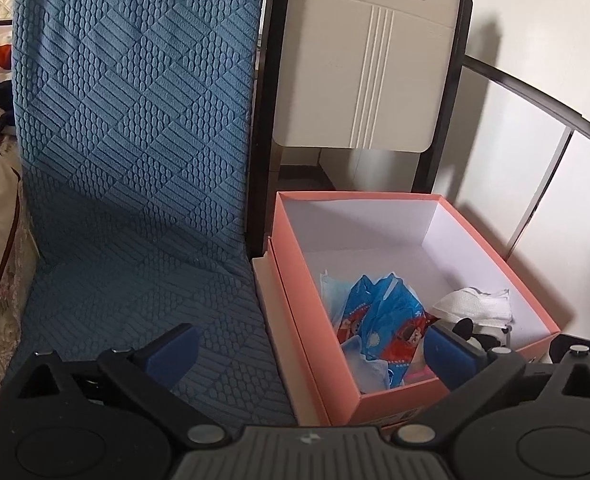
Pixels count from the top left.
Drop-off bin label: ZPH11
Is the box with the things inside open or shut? The box is open at the top.
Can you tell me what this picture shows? A gripper with blue pads reaches toward an open pinkish-orange box holding some plastic packets, beside a blue quilted cover and a beige panel in a dark frame.
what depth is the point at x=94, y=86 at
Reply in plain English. Roughly 38.7 cm.
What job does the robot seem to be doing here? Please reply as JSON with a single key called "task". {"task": "picking up items from a box or putting items into it"}
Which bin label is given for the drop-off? The drop-off bin label is ZPH11.
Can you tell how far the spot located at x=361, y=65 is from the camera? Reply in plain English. It's 47.4 cm away.
